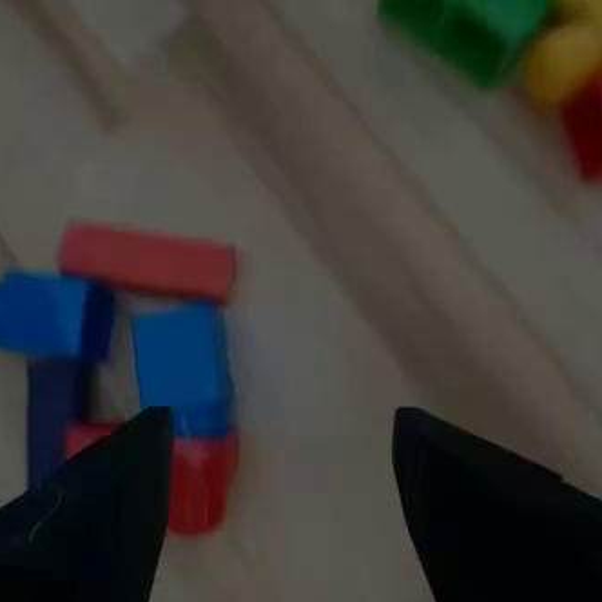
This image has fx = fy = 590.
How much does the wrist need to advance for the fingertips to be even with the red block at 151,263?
150 millimetres
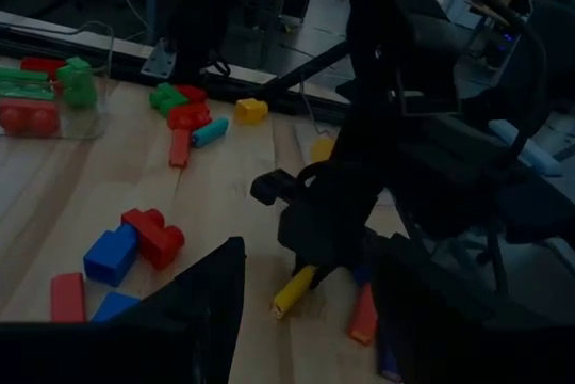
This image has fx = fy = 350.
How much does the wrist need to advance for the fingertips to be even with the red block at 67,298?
150 millimetres
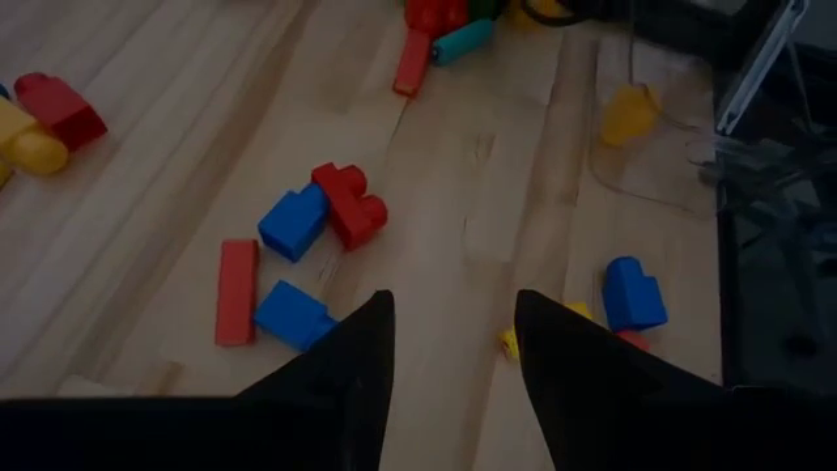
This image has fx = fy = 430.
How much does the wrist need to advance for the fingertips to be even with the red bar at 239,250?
191 millimetres
